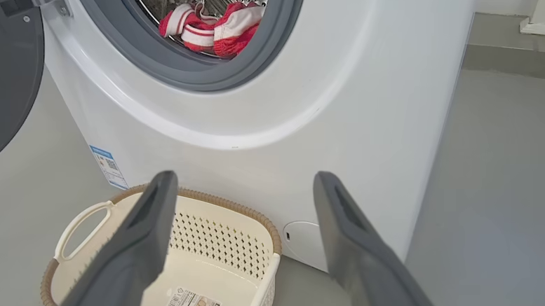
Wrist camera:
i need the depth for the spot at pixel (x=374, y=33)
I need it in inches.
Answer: It's about 10.5 inches away.
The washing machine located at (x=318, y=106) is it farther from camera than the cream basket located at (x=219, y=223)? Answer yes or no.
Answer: no
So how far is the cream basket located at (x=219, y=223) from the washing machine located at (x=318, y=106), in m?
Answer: Around 0.257 metres.
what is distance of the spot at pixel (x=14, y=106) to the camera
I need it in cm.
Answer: Approximately 43.6 centimetres.
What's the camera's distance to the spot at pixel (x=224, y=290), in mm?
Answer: 518 millimetres, roughly.
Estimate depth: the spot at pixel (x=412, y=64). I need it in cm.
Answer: I'd estimate 27.0 centimetres.
